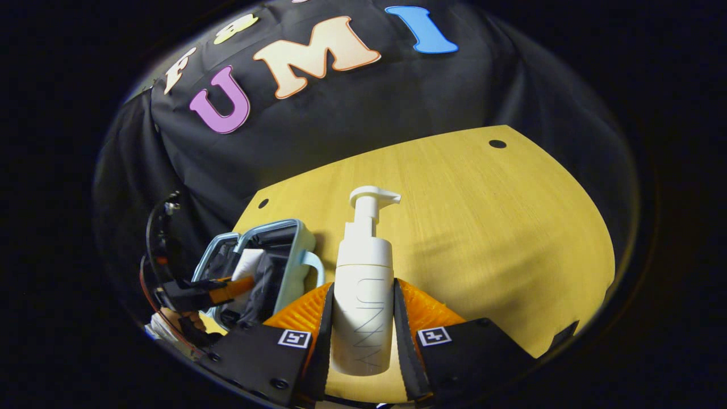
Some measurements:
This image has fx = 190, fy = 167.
Input: What's the camera's distance to the surface at (x=335, y=135)?
Output: Maybe 61.3 cm.
Input: Of the surface at (x=412, y=299) and the surface at (x=485, y=117), which one is farther from the camera?
Output: The surface at (x=485, y=117).
Input: Compare the surface at (x=317, y=140) with the surface at (x=226, y=267): which one is closer to the camera?
Output: The surface at (x=226, y=267), I think.
Input: Would the surface at (x=420, y=128) be more than 30 cm from the camera in this shot?
Output: yes
Input: What distance is the surface at (x=262, y=137) from the camera at?
Output: Around 59.6 cm.
Input: Can you estimate how far the surface at (x=226, y=267) is from the surface at (x=420, y=128)?
Output: Estimated: 79.2 cm.
Input: How far from the surface at (x=335, y=135) is the surface at (x=485, y=117)?
Output: Looks like 59.3 cm.
